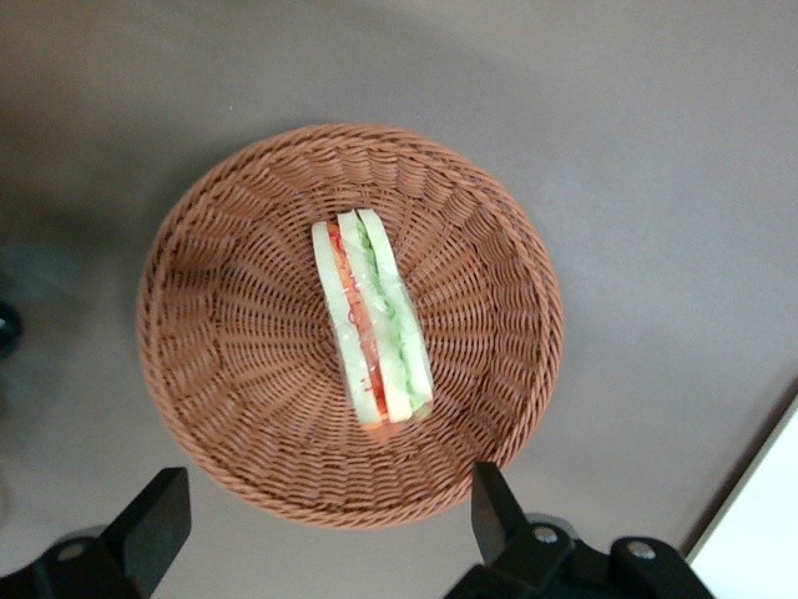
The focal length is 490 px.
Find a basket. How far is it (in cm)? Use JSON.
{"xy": [225, 374], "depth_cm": 38.0}
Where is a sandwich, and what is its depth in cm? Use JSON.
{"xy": [373, 322], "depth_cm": 28.6}
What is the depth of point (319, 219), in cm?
35.2
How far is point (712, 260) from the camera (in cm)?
38.4
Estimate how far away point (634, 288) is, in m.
0.388
